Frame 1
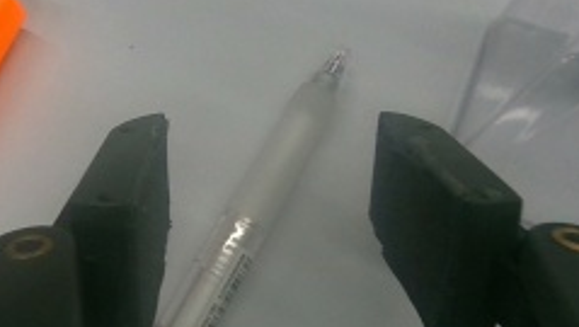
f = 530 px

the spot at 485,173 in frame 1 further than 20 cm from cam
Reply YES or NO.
NO
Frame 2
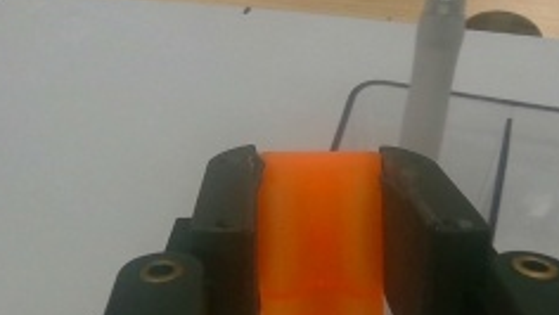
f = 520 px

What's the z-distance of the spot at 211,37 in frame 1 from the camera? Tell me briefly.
Roughly 14.6 cm.
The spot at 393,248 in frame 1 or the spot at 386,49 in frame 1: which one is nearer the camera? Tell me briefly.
The spot at 393,248 in frame 1 is nearer.
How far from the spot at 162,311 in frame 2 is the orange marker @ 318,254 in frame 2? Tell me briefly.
approx 3.9 cm
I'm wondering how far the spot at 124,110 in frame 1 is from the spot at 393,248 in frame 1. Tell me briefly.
About 7.8 cm.
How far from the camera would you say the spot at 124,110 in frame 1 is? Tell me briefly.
Roughly 13.5 cm from the viewpoint.
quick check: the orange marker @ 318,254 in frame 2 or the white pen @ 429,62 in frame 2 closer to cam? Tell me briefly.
The orange marker, it seems.
